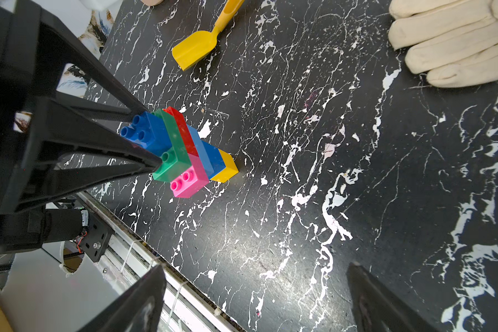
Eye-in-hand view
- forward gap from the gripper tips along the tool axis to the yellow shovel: 36.4 centimetres.
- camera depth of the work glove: 19.8 centimetres.
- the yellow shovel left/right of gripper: Left.
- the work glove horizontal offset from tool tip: 22.2 centimetres right.
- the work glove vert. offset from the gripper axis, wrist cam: 10.5 centimetres up.
